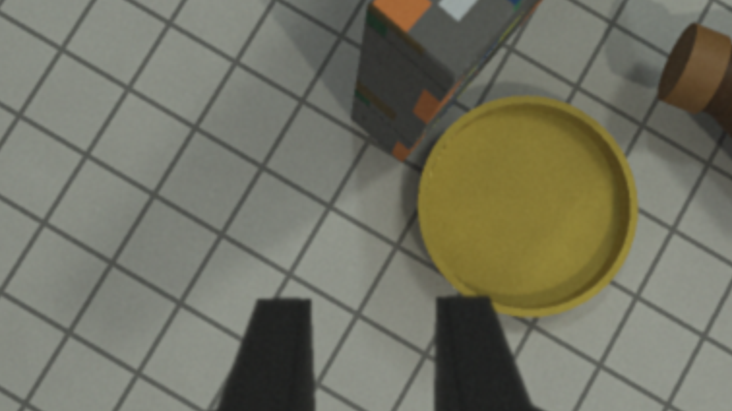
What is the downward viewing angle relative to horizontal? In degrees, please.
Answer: 85 degrees
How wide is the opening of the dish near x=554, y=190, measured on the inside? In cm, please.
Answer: 7.5 centimetres
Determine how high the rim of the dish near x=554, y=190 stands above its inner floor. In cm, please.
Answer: 1.0 centimetres
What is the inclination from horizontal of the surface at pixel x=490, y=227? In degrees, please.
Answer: 0 degrees
